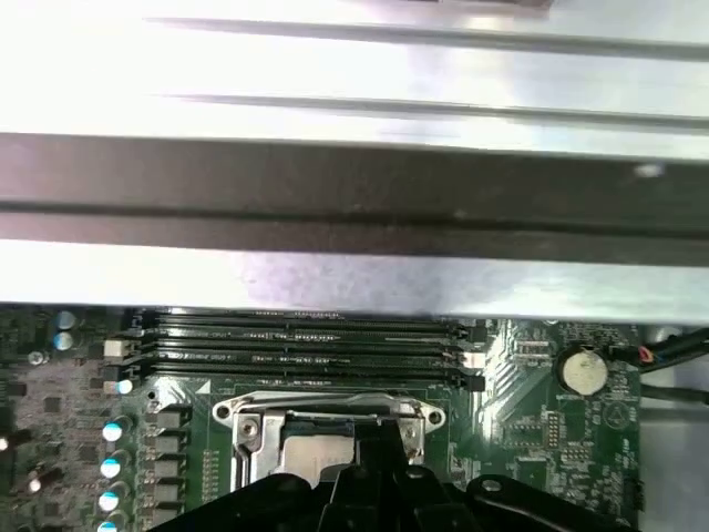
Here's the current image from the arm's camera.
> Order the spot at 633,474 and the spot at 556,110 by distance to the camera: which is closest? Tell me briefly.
The spot at 633,474.
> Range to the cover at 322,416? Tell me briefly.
Depth: 7.4 in.
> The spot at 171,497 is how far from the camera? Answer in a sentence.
It's 7.3 in away.
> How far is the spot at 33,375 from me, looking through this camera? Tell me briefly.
7.5 in from the camera.
